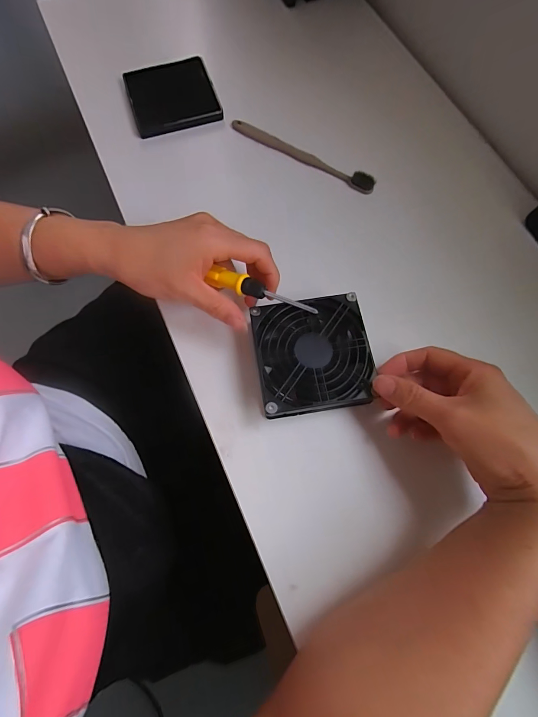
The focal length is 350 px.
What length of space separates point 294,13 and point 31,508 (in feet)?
2.12

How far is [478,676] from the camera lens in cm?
17.2

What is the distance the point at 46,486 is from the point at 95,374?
37.2cm

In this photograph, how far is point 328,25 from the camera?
0.48 metres

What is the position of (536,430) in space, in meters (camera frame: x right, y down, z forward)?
(0.156, 0.042, 0.203)

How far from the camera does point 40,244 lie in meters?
0.27

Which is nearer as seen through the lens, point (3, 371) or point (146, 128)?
point (3, 371)

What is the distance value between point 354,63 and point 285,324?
0.45 meters

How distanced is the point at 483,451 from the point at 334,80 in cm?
54.6

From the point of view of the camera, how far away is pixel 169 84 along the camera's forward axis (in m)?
0.42

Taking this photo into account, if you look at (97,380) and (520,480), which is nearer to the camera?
(520,480)

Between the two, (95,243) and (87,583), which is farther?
(95,243)

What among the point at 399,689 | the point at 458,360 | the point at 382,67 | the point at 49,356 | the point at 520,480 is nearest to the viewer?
the point at 399,689

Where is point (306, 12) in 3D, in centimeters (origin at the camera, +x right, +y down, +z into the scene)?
(5.2, -47.1, 47.2)

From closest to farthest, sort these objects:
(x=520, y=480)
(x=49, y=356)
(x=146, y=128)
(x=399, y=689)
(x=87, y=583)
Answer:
(x=399, y=689) → (x=520, y=480) → (x=87, y=583) → (x=146, y=128) → (x=49, y=356)

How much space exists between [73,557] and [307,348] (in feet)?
0.70

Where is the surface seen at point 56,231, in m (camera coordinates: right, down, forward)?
(-0.165, -0.099, 0.270)

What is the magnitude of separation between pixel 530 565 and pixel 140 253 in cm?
30.6

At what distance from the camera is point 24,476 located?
0.23m

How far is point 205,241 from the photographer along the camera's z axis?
262 mm

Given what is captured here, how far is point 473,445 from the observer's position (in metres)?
0.21

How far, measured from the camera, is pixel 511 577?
7.10 inches

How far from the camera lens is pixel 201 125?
39.8 cm
